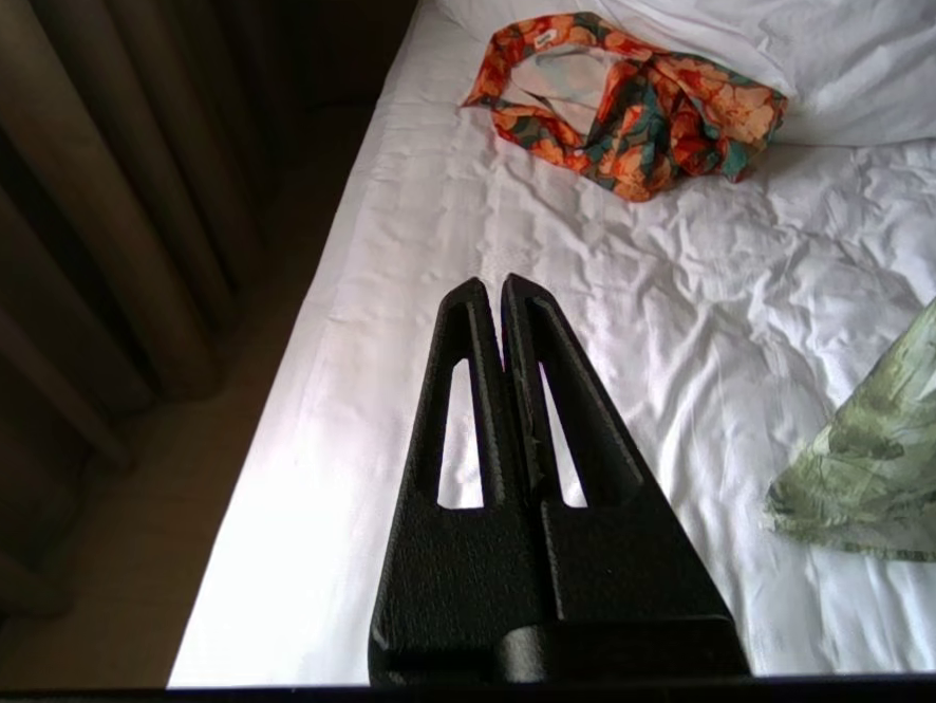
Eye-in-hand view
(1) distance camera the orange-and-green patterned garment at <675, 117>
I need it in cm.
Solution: 88.1 cm
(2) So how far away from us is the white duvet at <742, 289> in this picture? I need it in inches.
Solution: 31.5 in
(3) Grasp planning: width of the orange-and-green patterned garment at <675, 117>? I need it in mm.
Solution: 201 mm
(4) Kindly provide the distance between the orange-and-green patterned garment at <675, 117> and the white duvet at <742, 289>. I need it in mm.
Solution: 247 mm
